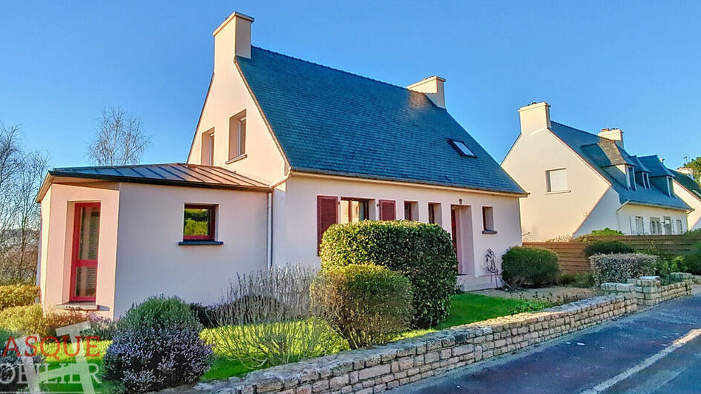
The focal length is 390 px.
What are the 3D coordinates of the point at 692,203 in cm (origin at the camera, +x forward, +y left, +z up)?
(3227, -2728, -52)

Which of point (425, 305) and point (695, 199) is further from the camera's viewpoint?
point (695, 199)

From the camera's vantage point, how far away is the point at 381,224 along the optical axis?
24.0 ft

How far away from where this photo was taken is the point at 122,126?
72.1 feet

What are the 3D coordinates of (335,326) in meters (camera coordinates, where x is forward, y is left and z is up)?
(5.72, 0.22, -1.88)

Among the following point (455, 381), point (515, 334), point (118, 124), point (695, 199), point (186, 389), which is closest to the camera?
point (186, 389)

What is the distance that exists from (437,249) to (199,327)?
4606 mm

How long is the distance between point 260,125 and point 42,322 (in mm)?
6605

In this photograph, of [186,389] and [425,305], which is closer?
[186,389]

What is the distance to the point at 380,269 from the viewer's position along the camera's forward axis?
19.7 ft

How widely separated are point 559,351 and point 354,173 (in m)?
6.17

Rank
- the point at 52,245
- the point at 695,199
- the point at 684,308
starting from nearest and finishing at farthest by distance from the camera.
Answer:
1. the point at 52,245
2. the point at 684,308
3. the point at 695,199

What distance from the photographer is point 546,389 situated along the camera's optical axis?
201 inches

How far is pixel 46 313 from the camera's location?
24.8 ft

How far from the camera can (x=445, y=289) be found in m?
7.65

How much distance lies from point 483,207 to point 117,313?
38.9ft

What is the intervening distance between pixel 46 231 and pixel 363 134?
355 inches

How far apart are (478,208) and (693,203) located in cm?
2905

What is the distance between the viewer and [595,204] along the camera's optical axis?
22096 mm

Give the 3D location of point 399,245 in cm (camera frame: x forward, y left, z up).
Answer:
(724, -90, -89)

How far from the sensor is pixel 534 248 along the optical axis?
47.4 feet

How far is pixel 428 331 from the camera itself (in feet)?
23.1

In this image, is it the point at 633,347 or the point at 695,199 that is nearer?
the point at 633,347
